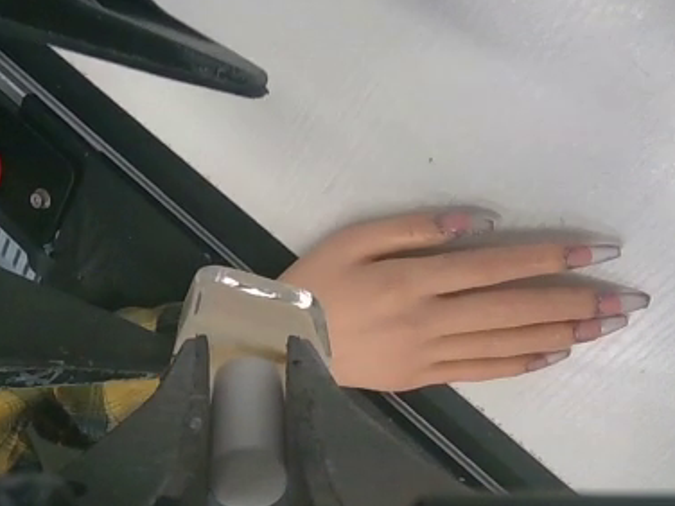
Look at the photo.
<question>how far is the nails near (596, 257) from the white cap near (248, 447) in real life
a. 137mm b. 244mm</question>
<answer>b. 244mm</answer>
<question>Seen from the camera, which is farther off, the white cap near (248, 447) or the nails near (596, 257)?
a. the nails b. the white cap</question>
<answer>a. the nails</answer>
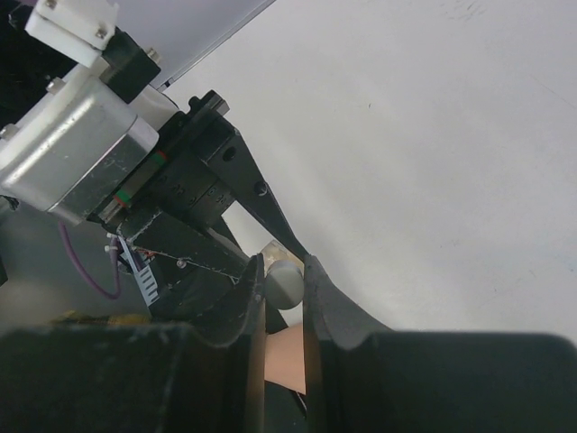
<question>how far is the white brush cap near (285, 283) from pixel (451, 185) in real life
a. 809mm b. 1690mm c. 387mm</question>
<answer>c. 387mm</answer>
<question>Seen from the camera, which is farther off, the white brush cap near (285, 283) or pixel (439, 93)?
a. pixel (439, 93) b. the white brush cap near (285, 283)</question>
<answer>a. pixel (439, 93)</answer>
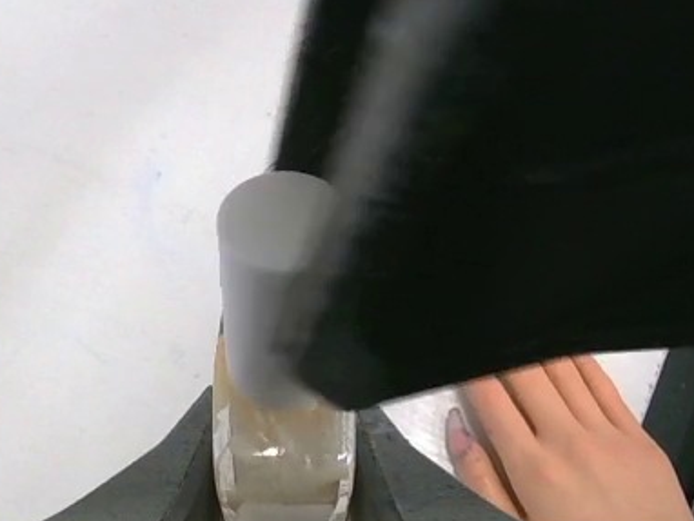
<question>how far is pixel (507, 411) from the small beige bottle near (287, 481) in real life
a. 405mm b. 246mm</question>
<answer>b. 246mm</answer>
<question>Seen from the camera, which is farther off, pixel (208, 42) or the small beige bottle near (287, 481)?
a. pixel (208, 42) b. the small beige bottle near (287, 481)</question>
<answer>a. pixel (208, 42)</answer>
